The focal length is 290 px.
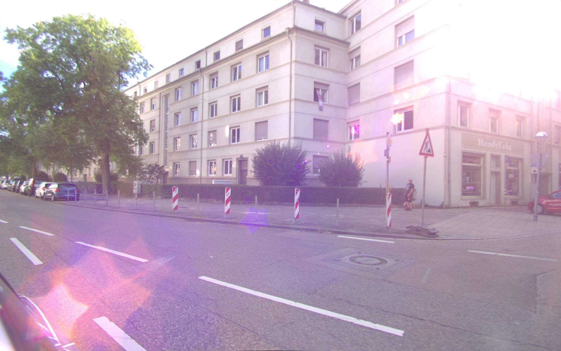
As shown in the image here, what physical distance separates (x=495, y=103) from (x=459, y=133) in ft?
15.8

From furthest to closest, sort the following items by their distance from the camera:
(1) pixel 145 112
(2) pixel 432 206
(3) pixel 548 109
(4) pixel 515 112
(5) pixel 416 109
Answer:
(1) pixel 145 112, (3) pixel 548 109, (4) pixel 515 112, (5) pixel 416 109, (2) pixel 432 206

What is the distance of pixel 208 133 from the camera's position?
103ft

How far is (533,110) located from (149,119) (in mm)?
42017

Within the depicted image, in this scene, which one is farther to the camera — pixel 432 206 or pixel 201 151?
pixel 201 151

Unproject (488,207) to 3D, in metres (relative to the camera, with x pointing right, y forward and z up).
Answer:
(13.57, 18.66, -2.08)

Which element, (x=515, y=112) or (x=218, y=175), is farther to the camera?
(x=218, y=175)

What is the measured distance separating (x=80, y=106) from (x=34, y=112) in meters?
4.52

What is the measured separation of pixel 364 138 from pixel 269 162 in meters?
8.98

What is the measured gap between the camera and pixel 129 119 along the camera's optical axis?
28.0 metres

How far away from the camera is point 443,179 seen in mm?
17552

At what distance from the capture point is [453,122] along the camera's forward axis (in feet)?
58.6

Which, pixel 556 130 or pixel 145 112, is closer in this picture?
pixel 556 130

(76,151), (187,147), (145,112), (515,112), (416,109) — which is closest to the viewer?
(416,109)

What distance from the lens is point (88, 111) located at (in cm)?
2703

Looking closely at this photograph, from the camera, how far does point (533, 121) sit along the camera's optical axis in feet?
73.1

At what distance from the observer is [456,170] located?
58.5ft

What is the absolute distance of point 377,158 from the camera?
22131 mm

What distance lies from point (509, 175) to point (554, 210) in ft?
20.8

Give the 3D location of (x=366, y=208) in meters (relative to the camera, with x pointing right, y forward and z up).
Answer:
(4.88, 15.66, -1.77)

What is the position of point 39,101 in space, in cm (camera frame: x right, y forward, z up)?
(-1931, 2373, 573)

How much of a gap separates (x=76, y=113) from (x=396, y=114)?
26.9m

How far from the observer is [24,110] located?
24.4 meters
